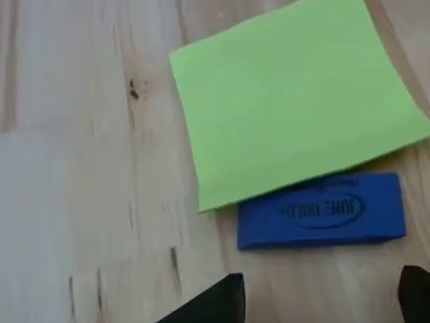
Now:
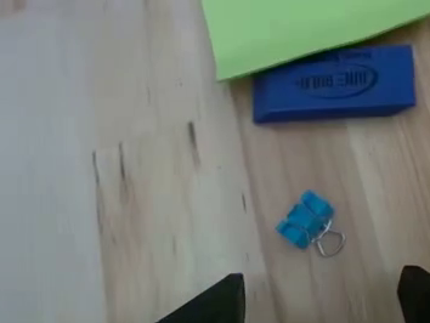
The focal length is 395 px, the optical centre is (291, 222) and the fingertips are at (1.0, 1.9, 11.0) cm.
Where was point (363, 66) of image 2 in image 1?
[349, 195]
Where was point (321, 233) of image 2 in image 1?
out of view
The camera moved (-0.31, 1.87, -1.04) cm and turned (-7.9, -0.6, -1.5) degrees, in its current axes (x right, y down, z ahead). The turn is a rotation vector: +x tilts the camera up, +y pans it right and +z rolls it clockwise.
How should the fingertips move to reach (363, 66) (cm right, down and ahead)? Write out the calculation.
Same point in image 1: (349, 195)
Lens distortion: small
Corrected for the turn = (349, 195) rotated by (7.9, 0.6, 1.5) degrees = (356, 141)
Disparity in y = 141 - 66 = 75 px
Pixels from centre = 141 - 222 = -81 px
Depth = (focal length * move down - pixels from centre * move ahead) / disparity = (395 * 1.87 - (-81) * (-1.04)) / 75 = (738.65 - 84.24) / 75 = 654.41 / 75 = 8.7 cm
Right of the camera = (x - centre x) * depth / focal length = (363 - 291) * 8.7 / 395 = 1.6 cm
Down from the camera = (y - centre y) * depth / focal length = (66 - 222) * 8.7 / 395 = -3.4 cm
From the fingertips = (right, down, depth) - fingertips = (1.6, -3.4, 8.7) - (1.0, 1.9, 11.0) = (0.6, -5.3, -2.3) cm
Between the fingers? no
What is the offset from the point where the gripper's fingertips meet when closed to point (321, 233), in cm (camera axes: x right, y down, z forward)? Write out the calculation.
Same point in image 1: out of view, so can't triangulate
Estimated depth ~ 9.5 cm
Right of the camera = (x - centre x) * depth / focal length = (321 - 291) * 9.5 / 395 = 0.7 cm
Down from the camera = (y - centre y) * depth / focal length = (233 - 222) * 9.5 / 395 = 0.3 cm
From the fingertips = (right, down, depth) - fingertips = (0.7, 0.3, 9.5) - (1.0, 1.9, 11.0) = (-0.3, -1.6, -1.5) cm
Between the fingers? no
